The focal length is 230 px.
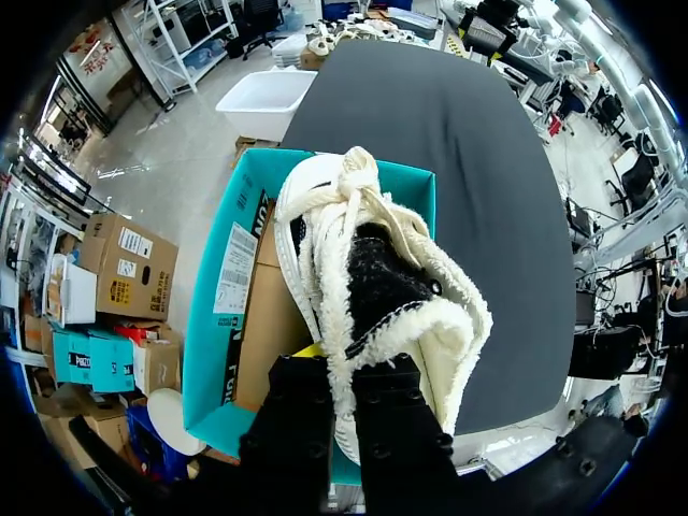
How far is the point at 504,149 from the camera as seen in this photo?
16.29 inches

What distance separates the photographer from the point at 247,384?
0.293 m

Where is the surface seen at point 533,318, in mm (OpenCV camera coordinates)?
(352, 124, 305)

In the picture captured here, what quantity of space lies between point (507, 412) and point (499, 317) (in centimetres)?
19.5

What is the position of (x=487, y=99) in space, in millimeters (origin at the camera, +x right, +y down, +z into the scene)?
(435, -472, 477)

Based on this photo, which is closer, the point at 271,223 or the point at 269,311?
the point at 269,311

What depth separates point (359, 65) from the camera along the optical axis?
1.723 feet

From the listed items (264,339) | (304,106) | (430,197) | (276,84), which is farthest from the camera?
(276,84)

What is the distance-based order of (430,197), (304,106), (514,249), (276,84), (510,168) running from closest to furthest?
1. (430,197)
2. (514,249)
3. (510,168)
4. (304,106)
5. (276,84)

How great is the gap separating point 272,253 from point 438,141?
40.1 cm

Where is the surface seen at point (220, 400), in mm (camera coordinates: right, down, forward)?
(-173, 205, 230)

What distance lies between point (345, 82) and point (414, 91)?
187 mm

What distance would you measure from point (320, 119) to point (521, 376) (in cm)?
67.1

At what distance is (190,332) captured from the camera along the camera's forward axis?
0.183 meters

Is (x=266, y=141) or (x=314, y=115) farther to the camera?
(x=266, y=141)

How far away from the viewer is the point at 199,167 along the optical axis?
135.8cm

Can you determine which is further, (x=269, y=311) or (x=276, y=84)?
(x=276, y=84)

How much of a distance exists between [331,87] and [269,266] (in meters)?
0.487

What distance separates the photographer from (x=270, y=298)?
335 millimetres

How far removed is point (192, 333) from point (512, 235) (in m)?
0.520

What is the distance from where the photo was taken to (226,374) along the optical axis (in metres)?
0.248

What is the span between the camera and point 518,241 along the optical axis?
348mm

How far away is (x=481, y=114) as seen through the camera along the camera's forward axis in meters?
0.451
